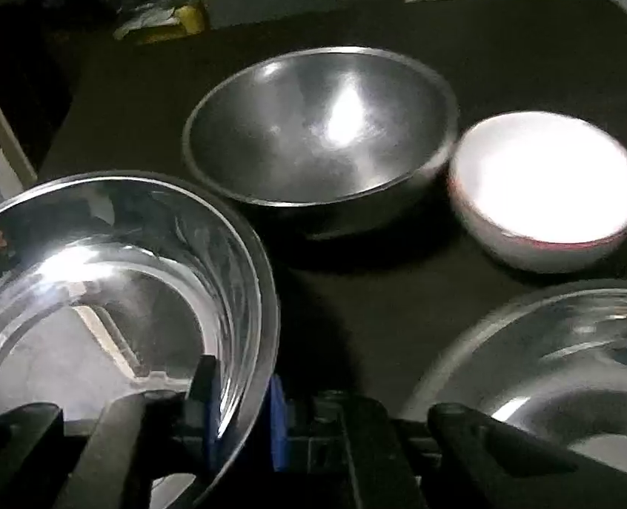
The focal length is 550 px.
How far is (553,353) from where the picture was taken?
179 mm

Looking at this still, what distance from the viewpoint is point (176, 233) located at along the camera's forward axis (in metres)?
0.196

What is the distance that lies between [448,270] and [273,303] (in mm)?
114

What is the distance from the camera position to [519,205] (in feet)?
0.716

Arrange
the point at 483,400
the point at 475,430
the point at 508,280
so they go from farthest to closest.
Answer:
1. the point at 508,280
2. the point at 483,400
3. the point at 475,430

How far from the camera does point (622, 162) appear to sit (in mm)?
217

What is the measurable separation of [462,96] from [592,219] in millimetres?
152

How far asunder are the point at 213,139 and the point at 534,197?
152 mm

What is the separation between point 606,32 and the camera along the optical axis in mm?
369

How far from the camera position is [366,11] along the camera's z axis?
0.431m

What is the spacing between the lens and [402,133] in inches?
10.35

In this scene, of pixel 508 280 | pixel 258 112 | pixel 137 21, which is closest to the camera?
pixel 508 280

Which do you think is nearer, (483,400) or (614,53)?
(483,400)

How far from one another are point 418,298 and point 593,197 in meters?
0.089

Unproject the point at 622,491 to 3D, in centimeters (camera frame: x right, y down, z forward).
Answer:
(4.4, 3.2, 6.2)

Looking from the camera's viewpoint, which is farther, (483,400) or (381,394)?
(381,394)

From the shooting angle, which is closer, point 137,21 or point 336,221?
point 336,221

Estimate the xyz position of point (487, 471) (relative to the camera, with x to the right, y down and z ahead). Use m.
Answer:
(0.025, 0.031, 0.071)

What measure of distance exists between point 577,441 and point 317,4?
3.380 ft

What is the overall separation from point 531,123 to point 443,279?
0.289 ft

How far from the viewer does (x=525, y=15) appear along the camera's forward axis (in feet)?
1.307

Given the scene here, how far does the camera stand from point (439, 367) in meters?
0.175

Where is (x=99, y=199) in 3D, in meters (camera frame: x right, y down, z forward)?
(-0.083, -0.021, 0.201)
